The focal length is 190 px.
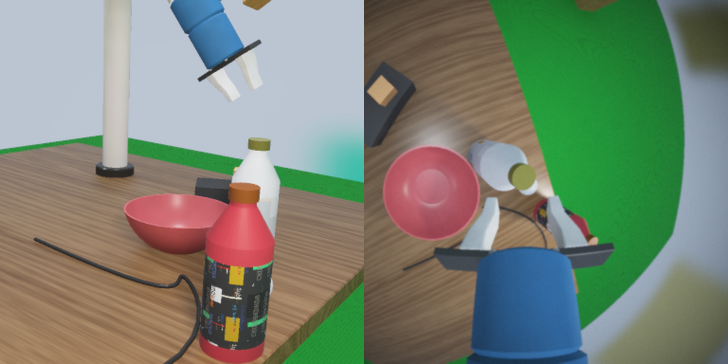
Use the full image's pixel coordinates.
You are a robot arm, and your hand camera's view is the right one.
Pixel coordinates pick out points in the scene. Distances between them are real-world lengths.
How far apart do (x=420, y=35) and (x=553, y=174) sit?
144.1 cm

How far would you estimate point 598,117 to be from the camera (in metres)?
1.75

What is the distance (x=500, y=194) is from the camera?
1.299 ft

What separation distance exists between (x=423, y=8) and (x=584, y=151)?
5.461ft

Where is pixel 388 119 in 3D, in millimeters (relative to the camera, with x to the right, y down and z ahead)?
(-232, -95, 197)

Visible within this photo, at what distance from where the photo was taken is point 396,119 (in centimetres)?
24.2

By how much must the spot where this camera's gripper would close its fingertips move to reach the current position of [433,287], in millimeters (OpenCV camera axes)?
(-253, 247, 207)

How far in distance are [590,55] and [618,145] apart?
1.03m

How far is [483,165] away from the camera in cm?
23.5

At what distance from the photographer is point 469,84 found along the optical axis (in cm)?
30.0

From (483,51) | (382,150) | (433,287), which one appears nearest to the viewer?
(382,150)

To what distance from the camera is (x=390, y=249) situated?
281 millimetres

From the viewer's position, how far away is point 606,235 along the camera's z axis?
7.813 ft

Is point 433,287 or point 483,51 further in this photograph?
point 433,287

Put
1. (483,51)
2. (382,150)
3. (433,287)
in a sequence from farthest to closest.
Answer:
1. (433,287)
2. (483,51)
3. (382,150)

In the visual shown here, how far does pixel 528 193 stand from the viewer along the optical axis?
0.39m

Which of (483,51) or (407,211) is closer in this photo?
(407,211)

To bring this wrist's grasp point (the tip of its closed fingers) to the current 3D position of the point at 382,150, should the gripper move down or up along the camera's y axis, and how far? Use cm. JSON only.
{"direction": "up", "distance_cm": 7.6}

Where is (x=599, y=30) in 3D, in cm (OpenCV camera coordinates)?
(62.9, -160.0, 150.3)

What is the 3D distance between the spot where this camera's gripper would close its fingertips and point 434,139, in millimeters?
252

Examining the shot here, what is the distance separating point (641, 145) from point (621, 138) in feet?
1.71

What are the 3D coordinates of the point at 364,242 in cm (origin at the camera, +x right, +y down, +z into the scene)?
(-37.1, 12.9, 24.4)

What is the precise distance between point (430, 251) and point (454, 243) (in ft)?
0.20

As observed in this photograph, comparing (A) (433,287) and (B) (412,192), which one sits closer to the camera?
(B) (412,192)

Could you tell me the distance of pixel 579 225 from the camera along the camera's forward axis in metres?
0.36

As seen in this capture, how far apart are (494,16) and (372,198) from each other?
17.61 inches
